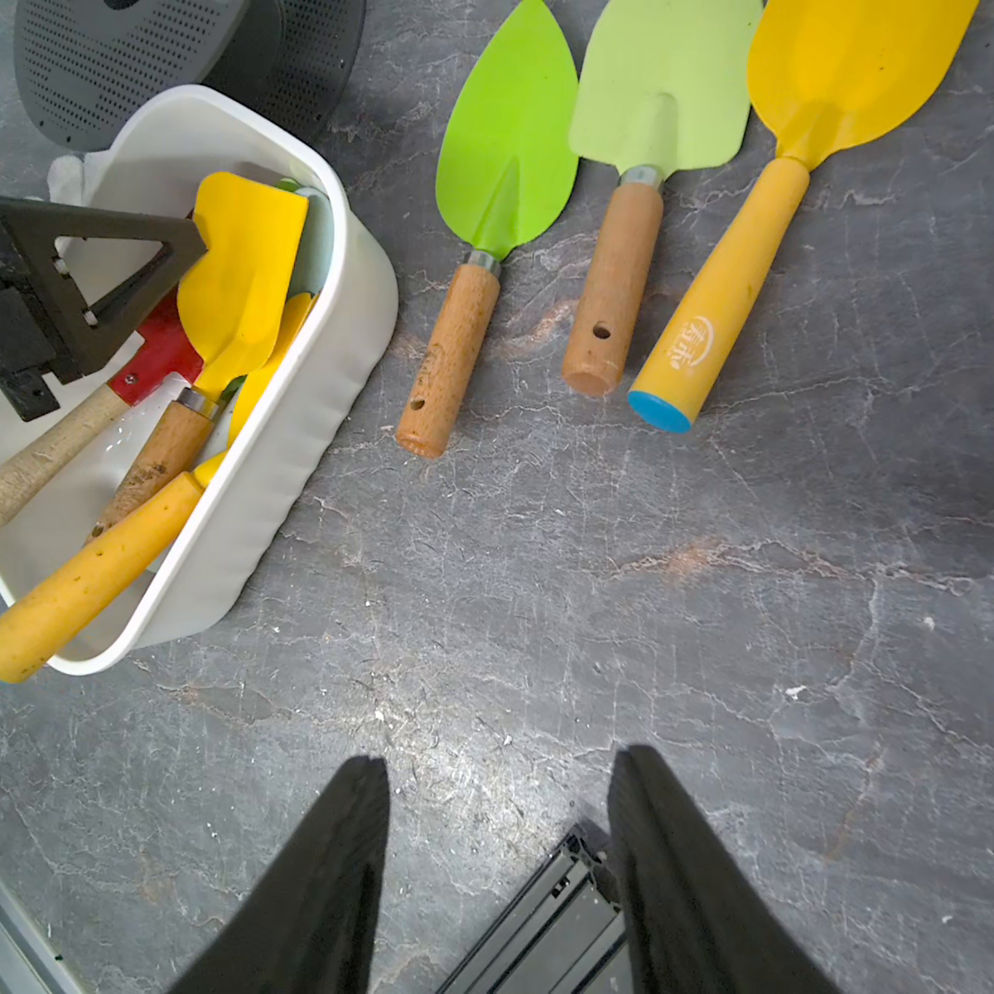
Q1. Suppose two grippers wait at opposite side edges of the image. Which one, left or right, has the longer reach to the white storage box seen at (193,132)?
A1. right

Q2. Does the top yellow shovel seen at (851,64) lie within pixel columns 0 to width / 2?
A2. no

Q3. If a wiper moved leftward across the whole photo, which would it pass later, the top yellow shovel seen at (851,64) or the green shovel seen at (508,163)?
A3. the green shovel

